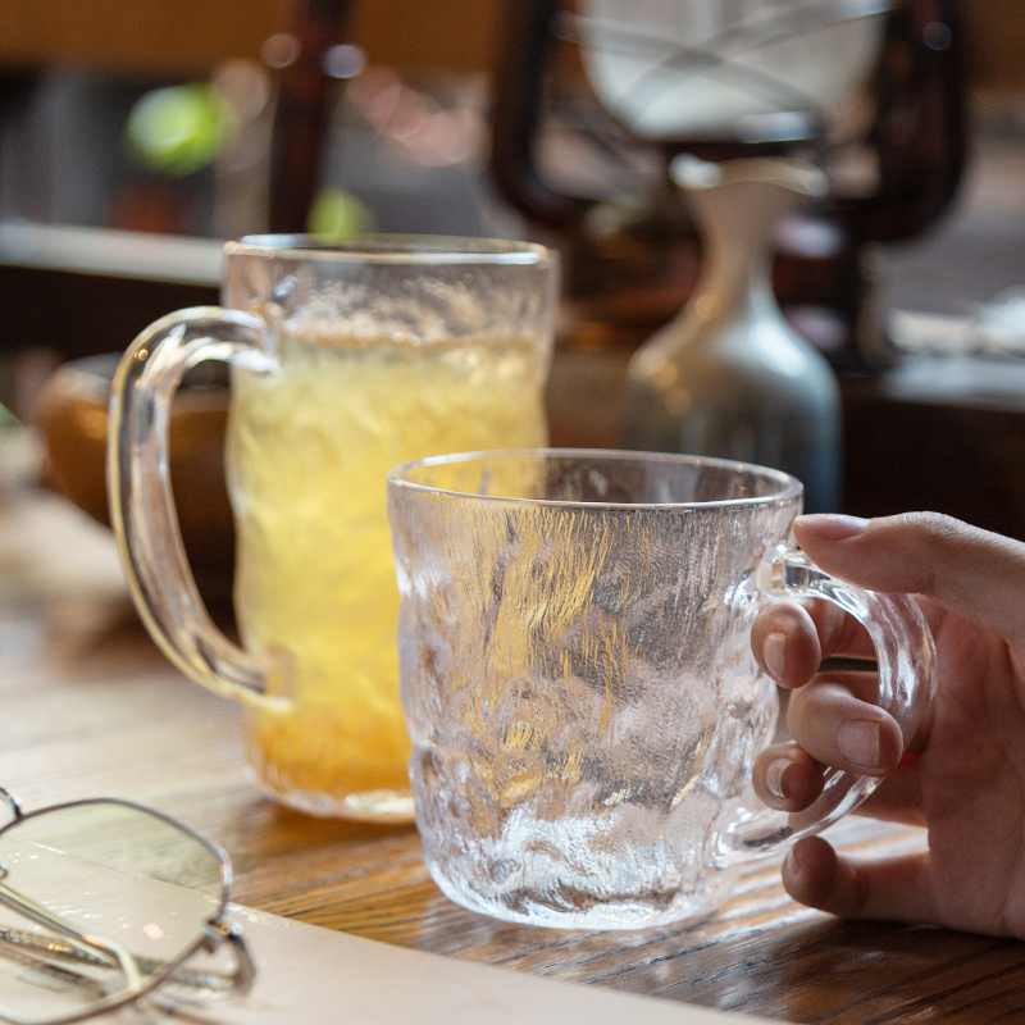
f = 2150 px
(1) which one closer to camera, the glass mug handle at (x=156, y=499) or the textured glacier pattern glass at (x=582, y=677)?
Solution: Comparing the glass mug handle at (x=156, y=499) and the textured glacier pattern glass at (x=582, y=677), the smaller distance from the camera belongs to the textured glacier pattern glass.
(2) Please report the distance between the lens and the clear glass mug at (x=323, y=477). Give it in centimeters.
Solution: The range from the camera to the clear glass mug at (x=323, y=477) is 54.0 centimeters.
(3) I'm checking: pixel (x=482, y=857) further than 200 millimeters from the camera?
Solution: yes
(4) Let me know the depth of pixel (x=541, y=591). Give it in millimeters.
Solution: Along the camera's viewing axis, pixel (x=541, y=591) is 450 millimeters out.
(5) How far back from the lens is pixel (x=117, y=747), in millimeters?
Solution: From the viewpoint of this photo, pixel (x=117, y=747) is 593 millimeters away.
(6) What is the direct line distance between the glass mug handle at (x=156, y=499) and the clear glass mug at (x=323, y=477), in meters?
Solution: The real-world distance between the glass mug handle at (x=156, y=499) and the clear glass mug at (x=323, y=477) is approximately 0.042 meters.
